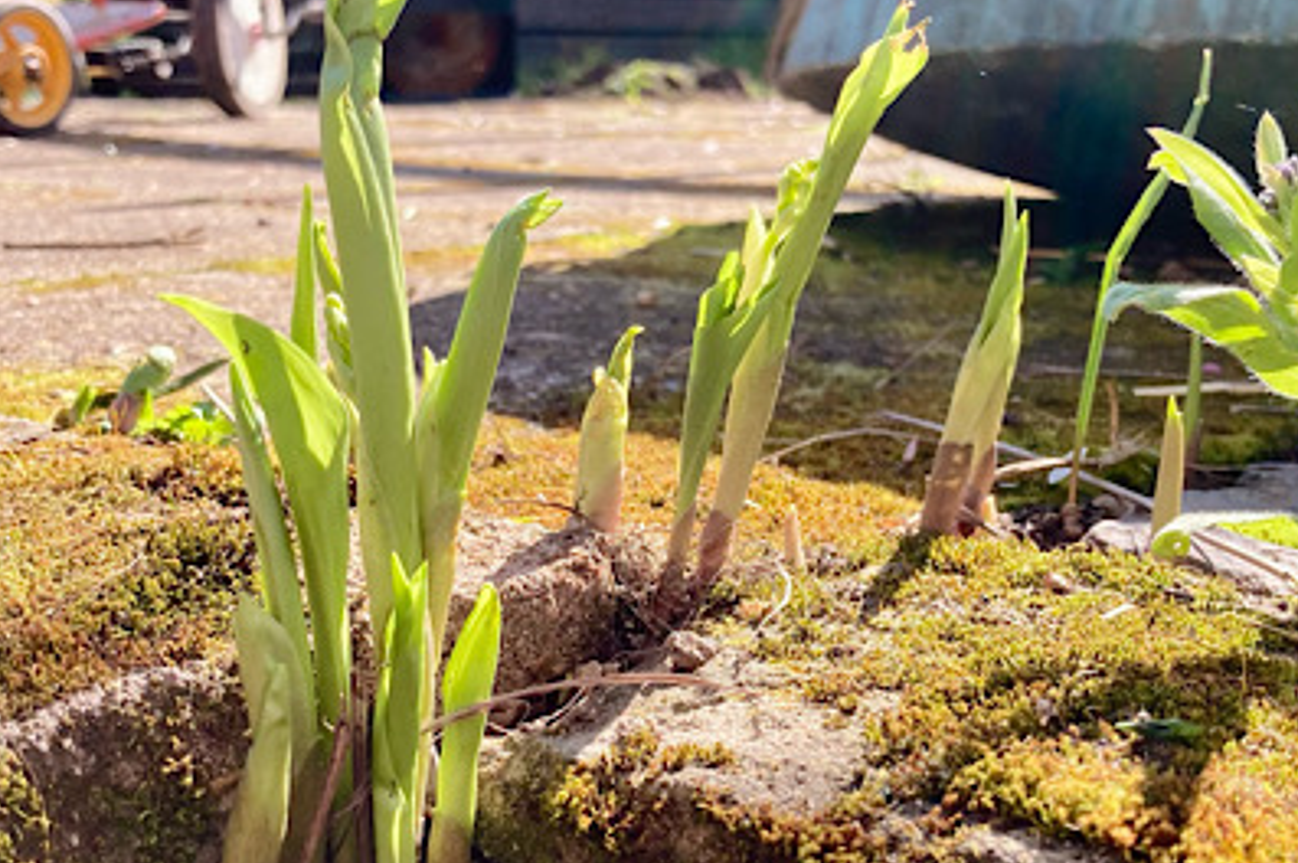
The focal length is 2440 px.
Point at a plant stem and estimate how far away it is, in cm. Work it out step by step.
Position in the image: (1113, 276)
Edge pixels: (1067, 501), (1204, 47)
Span in pixels = sqrt((1204 - 1067)^2 + (501 - 47)^2) = 474 px
Actual span ≈ 9.4 cm
Distance = focal length * actual span / span in pixels = 2440 * 9.4 / 474 = 48.4 cm
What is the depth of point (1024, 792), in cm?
40.3
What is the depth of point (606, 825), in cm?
42.3
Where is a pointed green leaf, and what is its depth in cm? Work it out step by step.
Position in the image: (305, 472)
Edge pixels: (259, 321), (338, 714)
Span in pixels = sqrt((338 - 259)^2 + (714 - 321)^2) = 401 px
Actual span ≈ 6.7 cm
Distance = focal length * actual span / span in pixels = 2440 * 6.7 / 401 = 40.8 cm
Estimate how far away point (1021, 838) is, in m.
0.397
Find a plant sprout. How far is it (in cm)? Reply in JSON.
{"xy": [407, 563], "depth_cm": 43.0}
